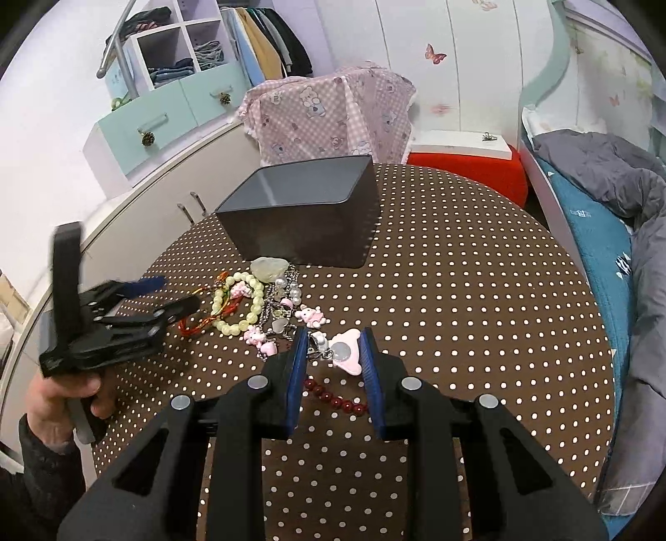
[request] Distance, the dark grey box located at (x=304, y=233) to the pink bear charm located at (x=346, y=354), in centimetres? Leave out the unit.
[reply] 12.2
[request] Which is the far one, the pink bear charm located at (x=346, y=354) or the red stool located at (x=470, y=167)?
[reply] red stool
[request] How far does the camera sit from the surface at (x=476, y=322), in centimetres? Leave out the unit.
[reply] 16.1
[request] How far is the dark grey box located at (x=304, y=233) from me, looking through this camera, in centimetres? Leave out the unit.
[reply] 21.6
[request] what depth is the pink checked cloth located at (x=333, y=112) at
(in centimetres) Leave out the unit.
[reply] 80.7
[request] At what distance from the camera does the jade stone located at (x=271, y=269) appear, in centimetres? Leave out the unit.
[reply] 23.9
